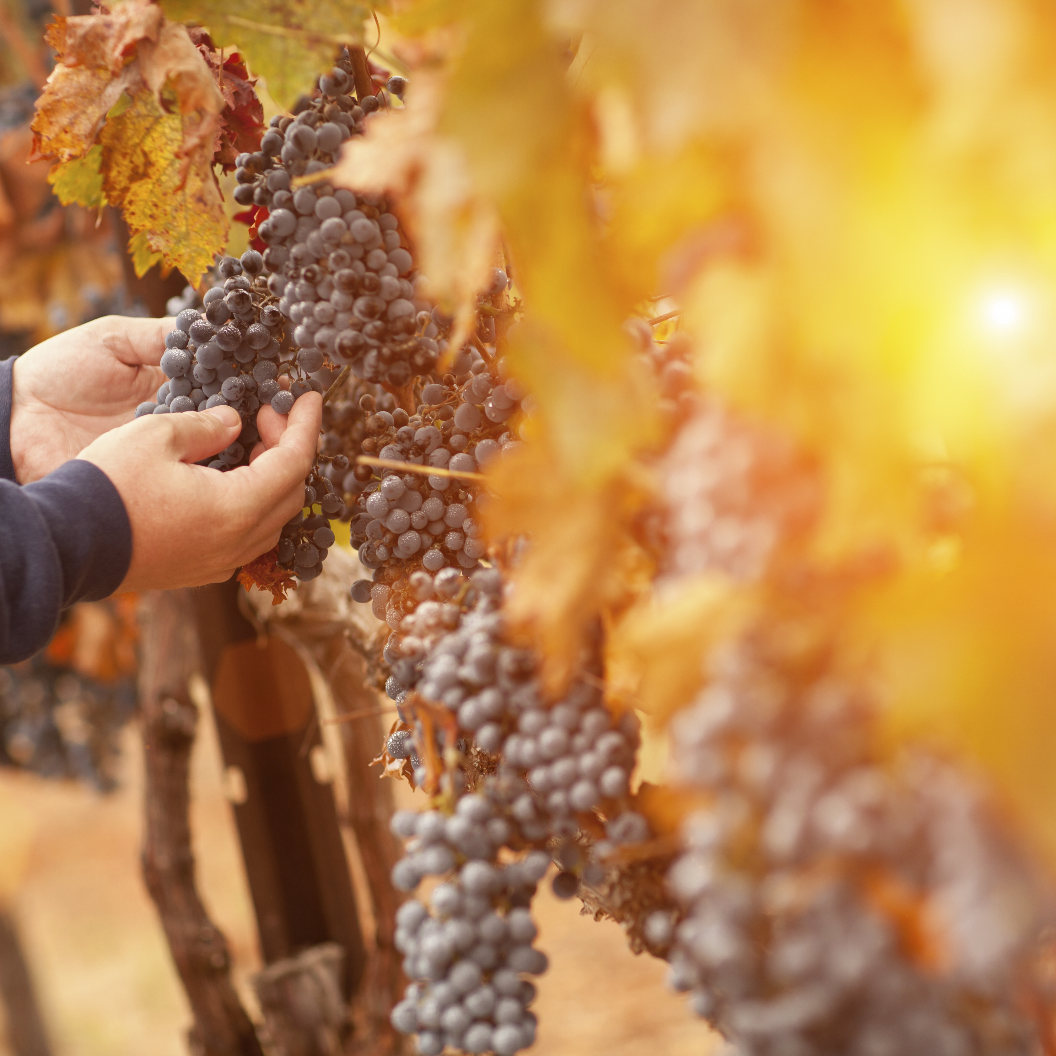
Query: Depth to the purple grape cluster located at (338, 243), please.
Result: 59.1 centimeters
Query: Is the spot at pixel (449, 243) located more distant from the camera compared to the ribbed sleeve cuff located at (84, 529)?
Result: No
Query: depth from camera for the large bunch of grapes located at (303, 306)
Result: 60.2 centimeters
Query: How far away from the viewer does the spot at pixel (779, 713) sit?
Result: 38.0 centimeters
